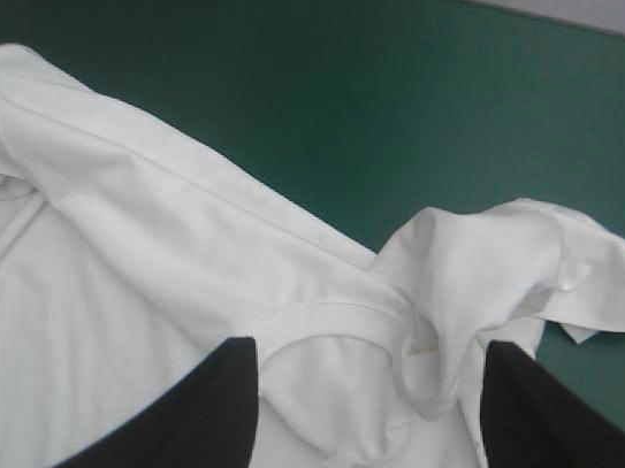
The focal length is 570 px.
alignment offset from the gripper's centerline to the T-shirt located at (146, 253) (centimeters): left: 15.0, then down: 7.9
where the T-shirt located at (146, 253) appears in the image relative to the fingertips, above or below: above
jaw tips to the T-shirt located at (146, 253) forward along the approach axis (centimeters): 25.5
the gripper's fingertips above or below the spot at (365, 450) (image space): above
